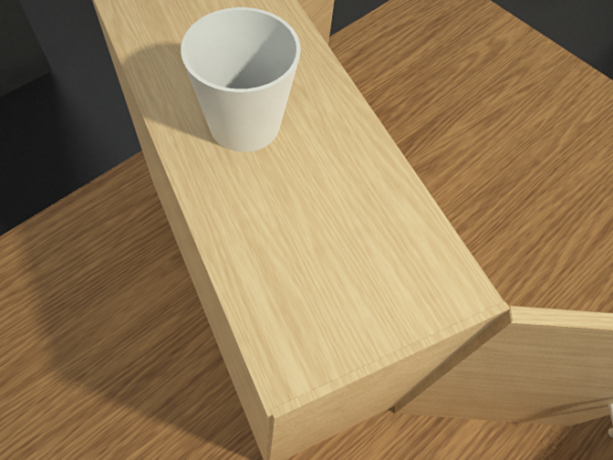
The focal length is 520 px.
Depth of the cup @ (239, 64) from the viewer?
[a] 12.9 cm
[b] 24.4 cm
[c] 46.0 cm
[d] 6.9 cm
c
Compute the norm of the vector from the cup @ (239, 64) to pixel (177, 269).
[a] 77.6 cm
[b] 45.9 cm
b
Let me know the depth of pixel (421, 403).
[a] 68.5 cm
[b] 127.6 cm
a
